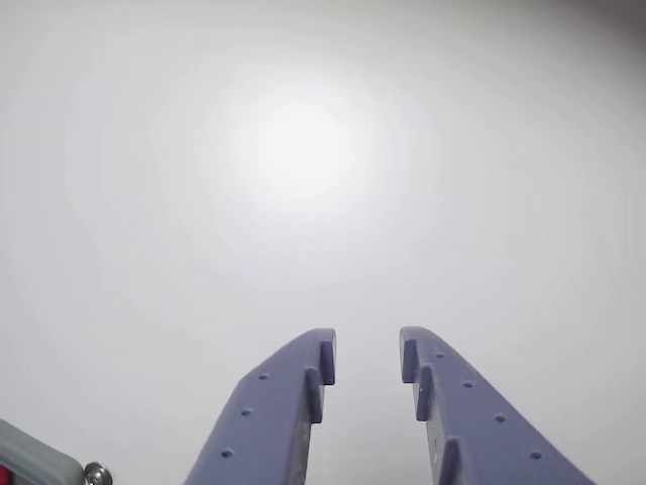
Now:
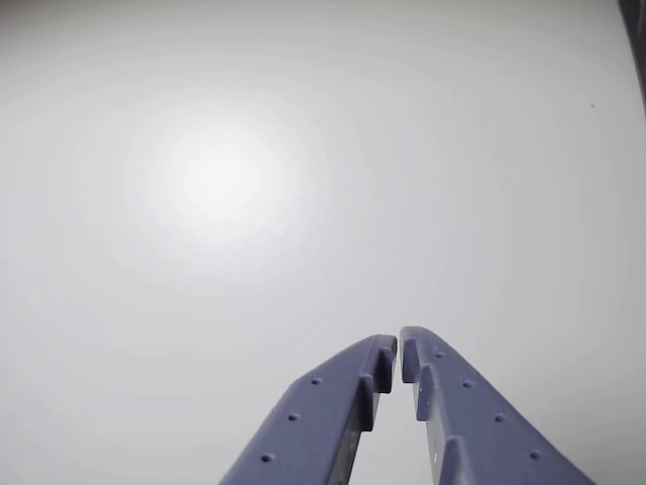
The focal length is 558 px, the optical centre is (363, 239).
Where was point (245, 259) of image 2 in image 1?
[383, 270]
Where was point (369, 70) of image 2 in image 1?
[554, 125]
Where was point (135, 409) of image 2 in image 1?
[209, 382]
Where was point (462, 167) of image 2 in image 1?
[606, 250]
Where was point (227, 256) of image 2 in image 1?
[366, 261]
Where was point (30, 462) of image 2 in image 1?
[60, 396]
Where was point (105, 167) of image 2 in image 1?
[256, 119]
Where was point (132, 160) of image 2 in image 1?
[290, 124]
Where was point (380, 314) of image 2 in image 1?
[492, 364]
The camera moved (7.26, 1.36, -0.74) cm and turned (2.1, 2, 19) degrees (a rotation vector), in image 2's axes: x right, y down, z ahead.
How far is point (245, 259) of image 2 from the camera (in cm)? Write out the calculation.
In image 1: (383, 270)
Lens distortion: small
Corrected for the turn = (383, 270) rotated by (-2.1, -2, -19) degrees = (376, 285)
Disparity in x = 376 − 245 = 131 px
Pixels from centre = 376 − 363 = 13 px
Depth = (focal length × move right − pixels from centre × move ahead) ÷ disparity = (558 × 7.26 − 13 × (-0.74)) ÷ 131 = (4051.08 − (-9.62)) ÷ 131 = 4060.7 ÷ 131 = 31.0 cm
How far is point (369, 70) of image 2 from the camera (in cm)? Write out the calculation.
In image 1: (554, 125)
Lens distortion: too large to triangulate
Depth by eye ≈ 32.0 cm
